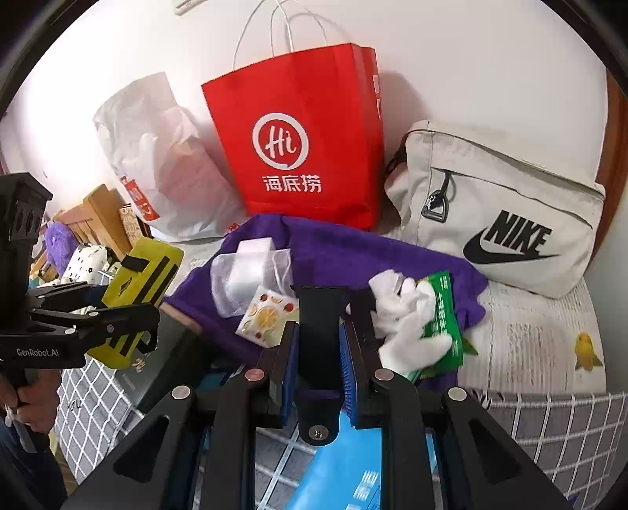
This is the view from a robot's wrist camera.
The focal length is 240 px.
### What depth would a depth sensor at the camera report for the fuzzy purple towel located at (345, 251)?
From the viewpoint of this photo, the fuzzy purple towel located at (345, 251) is 0.336 metres away.

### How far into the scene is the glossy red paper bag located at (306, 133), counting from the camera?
The glossy red paper bag located at (306, 133) sits 0.267 metres from the camera.

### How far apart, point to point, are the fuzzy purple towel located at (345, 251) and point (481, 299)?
Taking depth into account, the fuzzy purple towel located at (345, 251) and point (481, 299) are 0.196 metres apart.

